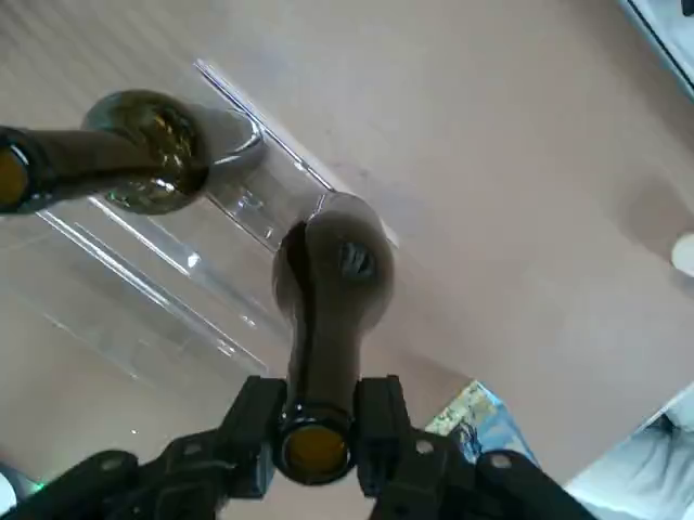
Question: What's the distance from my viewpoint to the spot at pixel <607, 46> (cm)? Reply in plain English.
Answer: From where the picture was taken, the spot at pixel <607, 46> is about 46.1 cm away.

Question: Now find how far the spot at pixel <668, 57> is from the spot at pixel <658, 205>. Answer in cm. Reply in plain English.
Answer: The distance of the spot at pixel <658, 205> from the spot at pixel <668, 57> is about 16.8 cm.

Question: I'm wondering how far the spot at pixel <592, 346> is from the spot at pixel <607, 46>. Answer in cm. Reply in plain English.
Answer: As the crow flies, the spot at pixel <607, 46> to the spot at pixel <592, 346> is 37.2 cm.

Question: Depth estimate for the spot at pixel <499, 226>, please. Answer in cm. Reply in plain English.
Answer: The distance from the camera to the spot at pixel <499, 226> is 51.1 cm.

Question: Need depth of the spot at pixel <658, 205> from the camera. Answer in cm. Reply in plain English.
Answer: From the viewpoint of this photo, the spot at pixel <658, 205> is 51.6 cm away.

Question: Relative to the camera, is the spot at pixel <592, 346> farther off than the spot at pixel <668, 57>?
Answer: Yes.

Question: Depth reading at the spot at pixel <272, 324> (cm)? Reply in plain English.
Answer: The distance from the camera to the spot at pixel <272, 324> is 52.7 cm.

